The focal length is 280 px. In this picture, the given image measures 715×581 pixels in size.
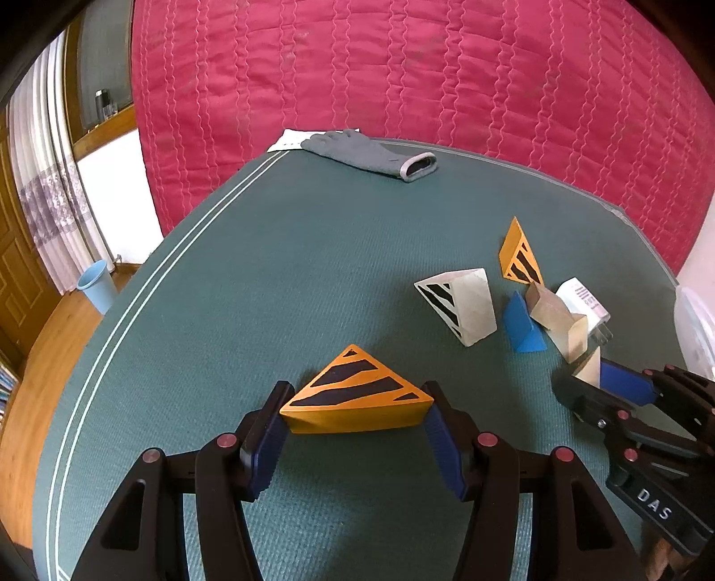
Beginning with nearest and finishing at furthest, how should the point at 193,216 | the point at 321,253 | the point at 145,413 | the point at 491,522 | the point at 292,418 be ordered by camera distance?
1. the point at 491,522
2. the point at 292,418
3. the point at 145,413
4. the point at 321,253
5. the point at 193,216

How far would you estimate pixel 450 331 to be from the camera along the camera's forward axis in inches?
6.31

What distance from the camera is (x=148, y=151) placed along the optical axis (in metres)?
0.465

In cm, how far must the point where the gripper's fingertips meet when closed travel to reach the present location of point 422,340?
4.9

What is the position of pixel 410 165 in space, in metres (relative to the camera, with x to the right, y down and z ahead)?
(0.057, -0.166, 0.273)

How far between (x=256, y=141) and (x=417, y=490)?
1.991 ft

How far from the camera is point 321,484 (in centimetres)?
10.4

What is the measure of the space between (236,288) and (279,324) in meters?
0.050

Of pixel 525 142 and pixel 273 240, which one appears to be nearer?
pixel 273 240

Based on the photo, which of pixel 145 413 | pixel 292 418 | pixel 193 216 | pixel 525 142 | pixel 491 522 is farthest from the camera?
pixel 525 142

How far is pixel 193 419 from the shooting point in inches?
4.64

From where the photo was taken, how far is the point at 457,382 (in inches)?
5.45

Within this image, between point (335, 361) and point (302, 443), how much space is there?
0.046m

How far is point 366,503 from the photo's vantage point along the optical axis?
0.099m

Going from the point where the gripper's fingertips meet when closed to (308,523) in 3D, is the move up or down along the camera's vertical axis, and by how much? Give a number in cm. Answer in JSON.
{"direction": "down", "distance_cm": 5.5}

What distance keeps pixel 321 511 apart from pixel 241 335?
4.20 inches

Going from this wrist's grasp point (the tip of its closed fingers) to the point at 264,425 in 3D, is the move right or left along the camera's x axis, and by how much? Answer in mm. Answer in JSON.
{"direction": "left", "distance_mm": 31}

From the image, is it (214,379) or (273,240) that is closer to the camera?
(214,379)

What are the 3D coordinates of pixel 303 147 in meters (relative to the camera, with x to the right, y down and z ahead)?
(-0.086, -0.257, 0.364)

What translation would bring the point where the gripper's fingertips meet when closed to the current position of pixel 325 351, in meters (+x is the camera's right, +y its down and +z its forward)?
(-0.018, -0.014, 0.019)

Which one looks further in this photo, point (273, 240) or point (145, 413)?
point (273, 240)

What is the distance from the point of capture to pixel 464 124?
0.396m

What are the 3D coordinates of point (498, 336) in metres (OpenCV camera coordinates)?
(0.089, 0.014, 0.159)

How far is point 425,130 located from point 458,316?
44.0 centimetres

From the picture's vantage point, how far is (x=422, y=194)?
10.99 inches

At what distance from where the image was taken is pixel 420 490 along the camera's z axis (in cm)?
10.2

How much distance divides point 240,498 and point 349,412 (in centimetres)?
4.8
